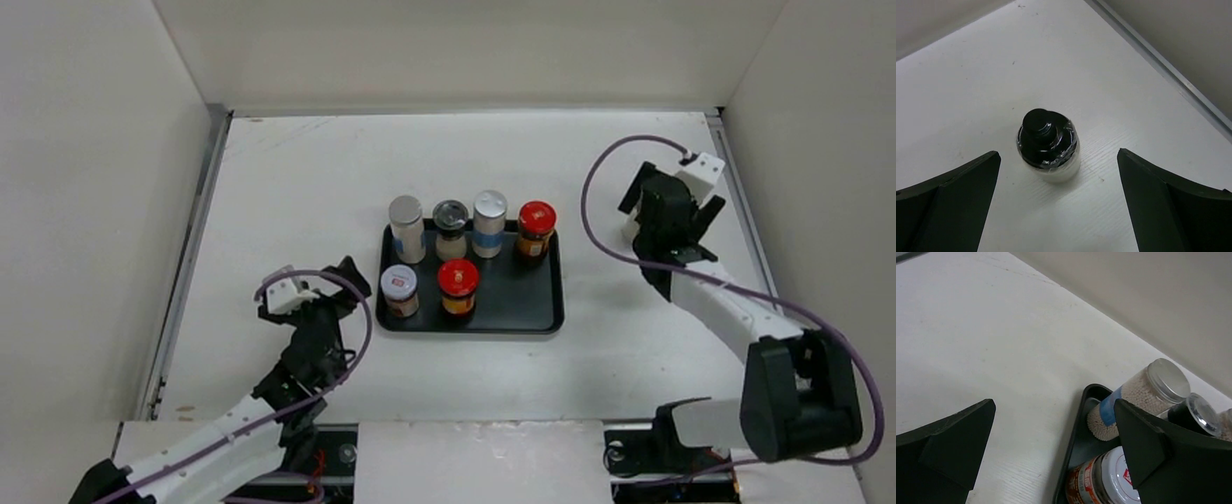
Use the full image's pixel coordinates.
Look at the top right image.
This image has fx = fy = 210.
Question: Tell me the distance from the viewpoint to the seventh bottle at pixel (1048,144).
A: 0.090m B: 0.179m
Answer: B: 0.179m

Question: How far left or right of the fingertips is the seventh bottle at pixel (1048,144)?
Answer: left by 0.009m

